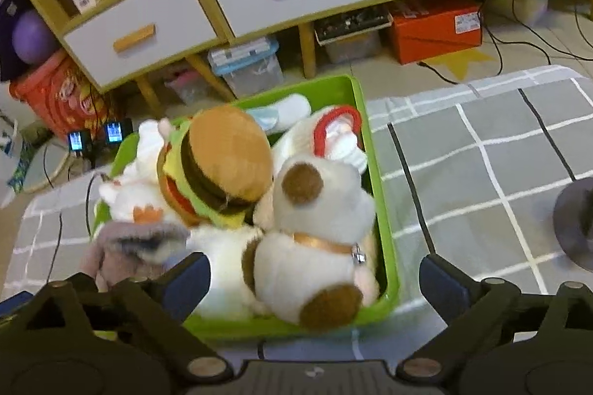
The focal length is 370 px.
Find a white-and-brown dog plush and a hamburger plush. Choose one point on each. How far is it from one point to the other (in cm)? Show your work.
White-and-brown dog plush: at (309, 272), depth ≈ 17.0 cm
Hamburger plush: at (213, 161), depth ≈ 21.9 cm
Gap across the image ≈ 8.0 cm
Depth gap = 21.9 - 17.0 = 4.9 cm
Straight-line distance = √(gap across the image² + depth gap²) = √(8.0² + 4.9²) = 9.4 cm
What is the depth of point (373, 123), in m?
0.353
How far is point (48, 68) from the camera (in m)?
0.811
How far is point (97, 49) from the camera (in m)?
0.751
